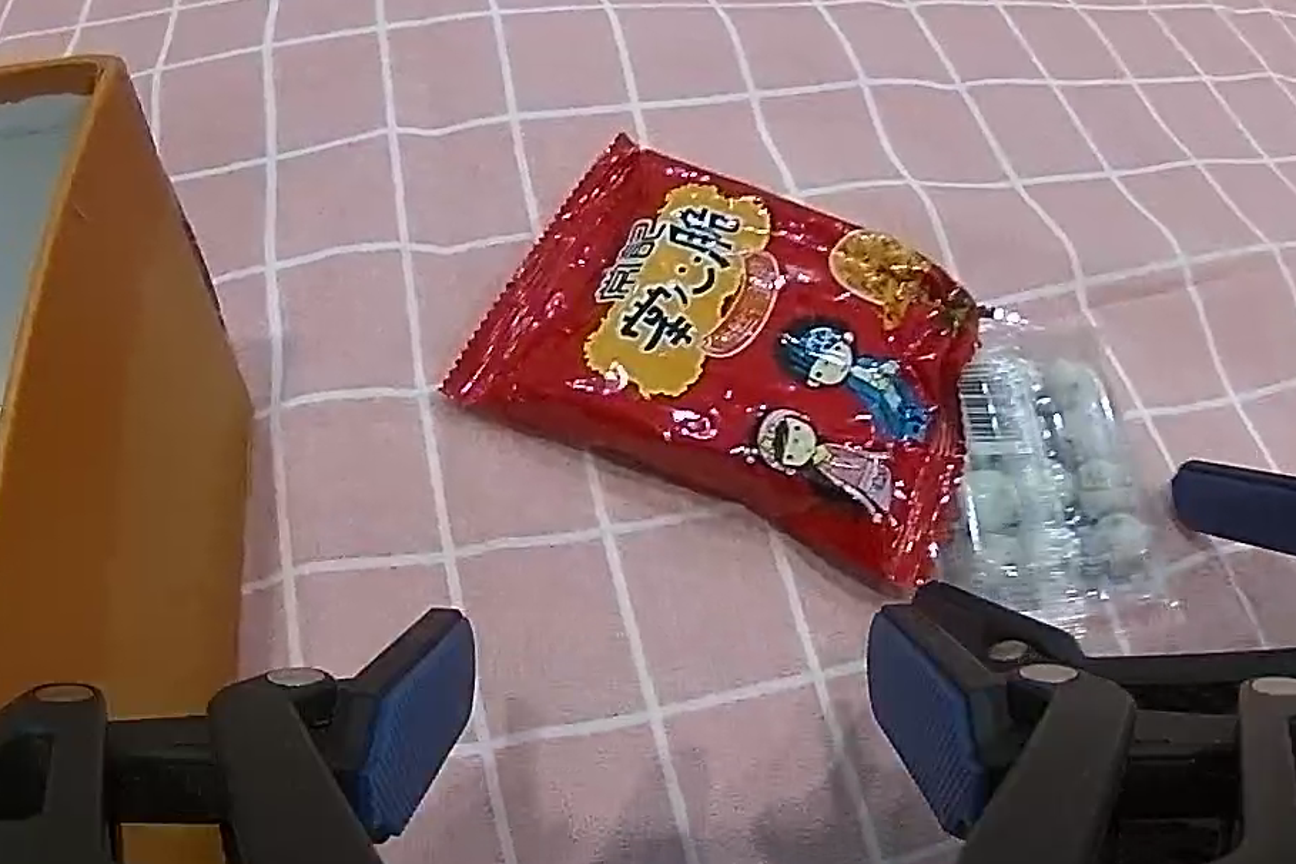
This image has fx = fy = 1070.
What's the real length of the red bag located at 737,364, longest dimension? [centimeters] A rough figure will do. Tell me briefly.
The estimate for the length of the red bag located at 737,364 is 12 cm.
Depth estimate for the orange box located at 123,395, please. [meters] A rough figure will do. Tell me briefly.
Along the camera's viewing axis, the orange box located at 123,395 is 0.16 m out.
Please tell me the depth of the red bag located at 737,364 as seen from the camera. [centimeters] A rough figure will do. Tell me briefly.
The camera sees the red bag located at 737,364 at a depth of 25 cm.
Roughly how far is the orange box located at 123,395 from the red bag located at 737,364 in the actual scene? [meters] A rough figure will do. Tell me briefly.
Straight-line distance, the orange box located at 123,395 to the red bag located at 737,364: 0.14 m.
